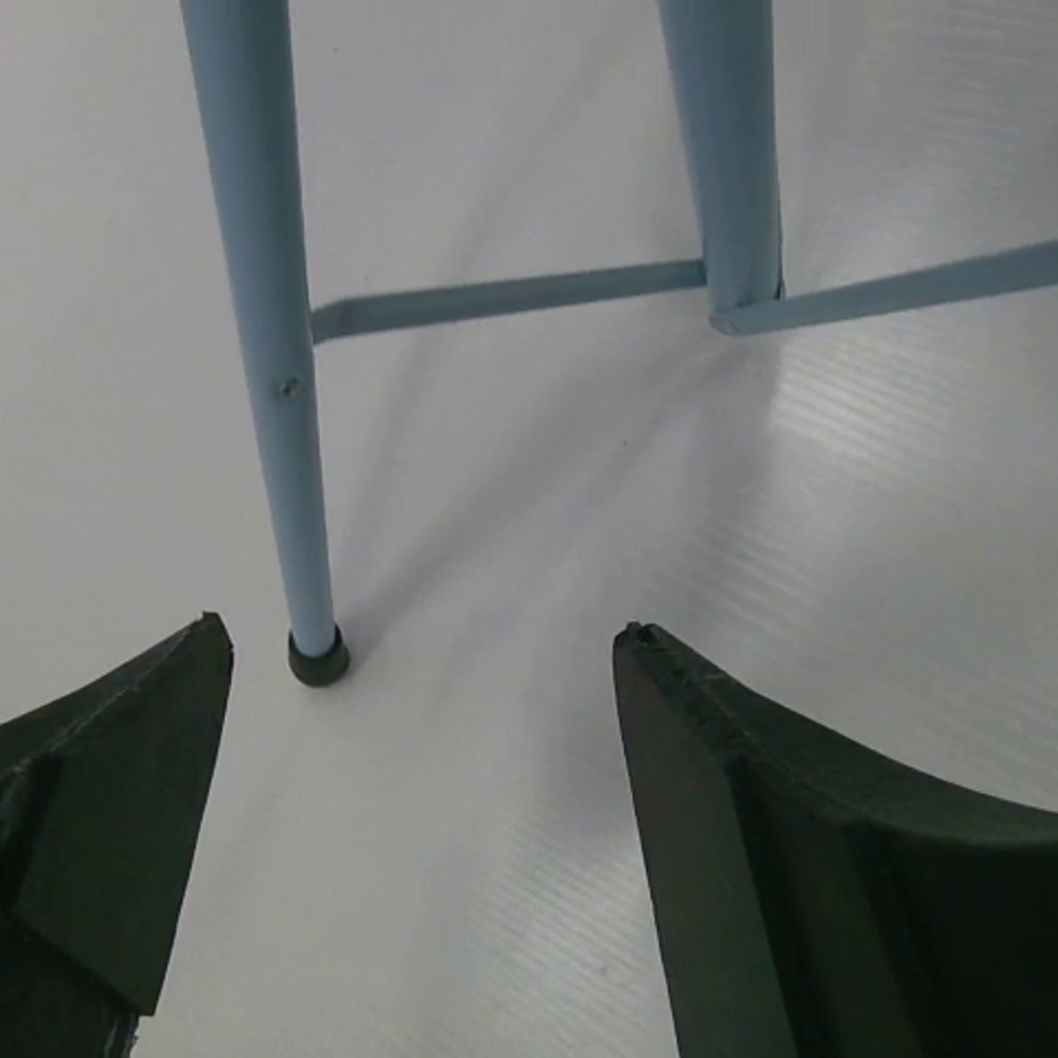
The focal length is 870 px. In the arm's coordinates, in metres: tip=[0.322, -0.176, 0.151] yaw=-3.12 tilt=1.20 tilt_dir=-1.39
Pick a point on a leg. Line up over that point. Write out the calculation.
Leg: pixel (239, 38)
Where the gripper would land: (599, 714)
Offset right in the picture ≈ 0.001 m
Offset up in the picture ≈ 0.071 m
Picture right, in the arm's axes = (cos(yaw), sin(yaw)) = (cos(-3.12), sin(-3.12)) = (-1.000, -0.022)
Picture up, in the arm's axes = (-sin(yaw), cos(yaw)) = (0.022, -1.000)
Move = offset right * picture right + offset up * picture up = 0.001 * (-1.000, -0.022) + 0.071 * (0.022, -1.000) = (0.001, -0.071) m
Target = tip + move = (0.322, -0.176) + (0.001, -0.071) = (0.323, -0.247) m
Distance to move = sqrt(0.001^2 + (-0.071)^2) = 0.071 m
Lined up already (within 0.02 m)? 0.071 >= 0.02, so no
